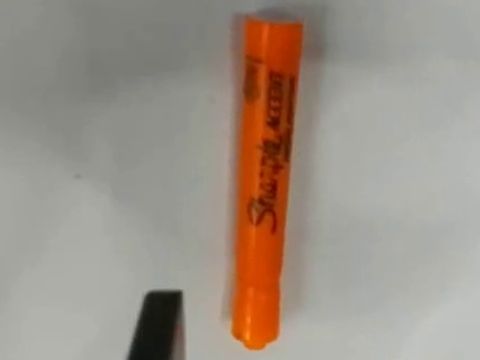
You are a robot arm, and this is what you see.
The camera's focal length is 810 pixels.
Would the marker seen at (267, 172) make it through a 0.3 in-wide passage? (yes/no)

No.

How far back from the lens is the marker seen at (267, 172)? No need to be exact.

26 cm from the camera.

